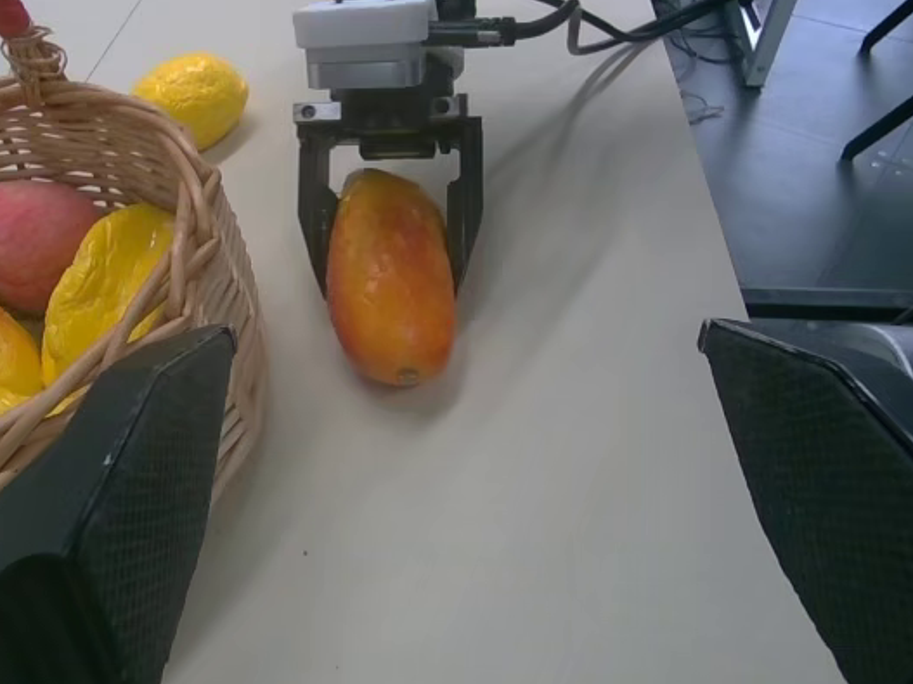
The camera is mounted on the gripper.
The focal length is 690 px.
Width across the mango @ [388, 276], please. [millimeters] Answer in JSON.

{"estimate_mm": 52}

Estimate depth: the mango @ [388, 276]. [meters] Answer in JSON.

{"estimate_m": 0.279}

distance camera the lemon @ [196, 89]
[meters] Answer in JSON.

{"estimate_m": 0.390}

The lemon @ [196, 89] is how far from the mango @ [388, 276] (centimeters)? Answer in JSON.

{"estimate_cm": 19.1}

